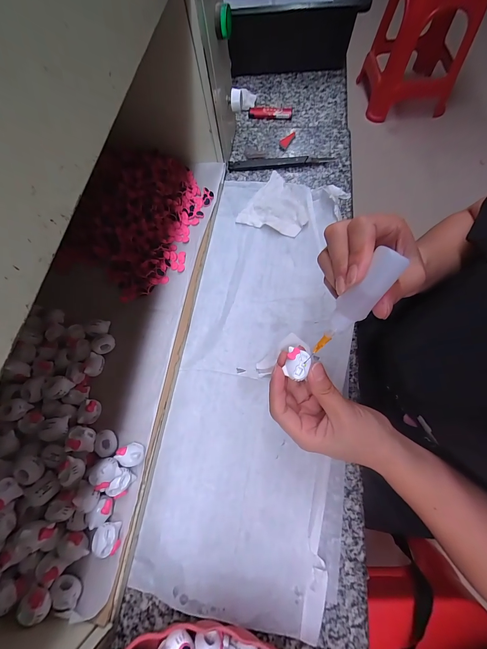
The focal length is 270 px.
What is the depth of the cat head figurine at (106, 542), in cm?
24.8
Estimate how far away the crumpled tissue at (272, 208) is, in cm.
38.6
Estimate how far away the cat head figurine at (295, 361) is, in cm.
22.0
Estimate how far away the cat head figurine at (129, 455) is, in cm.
27.1
